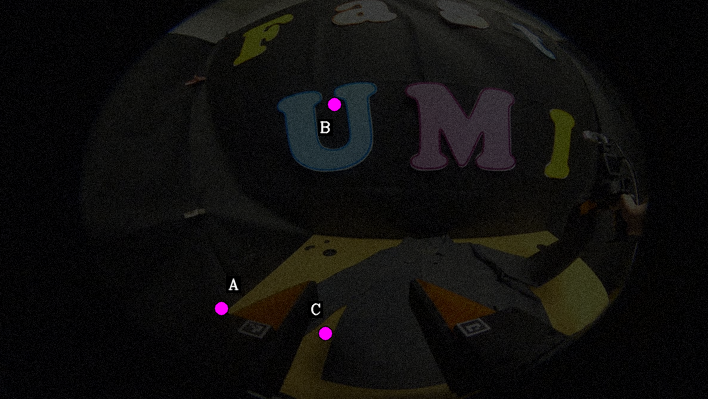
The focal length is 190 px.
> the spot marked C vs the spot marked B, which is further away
spot marked B
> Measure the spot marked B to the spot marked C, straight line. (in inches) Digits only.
27.6
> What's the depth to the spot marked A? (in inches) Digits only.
22.4
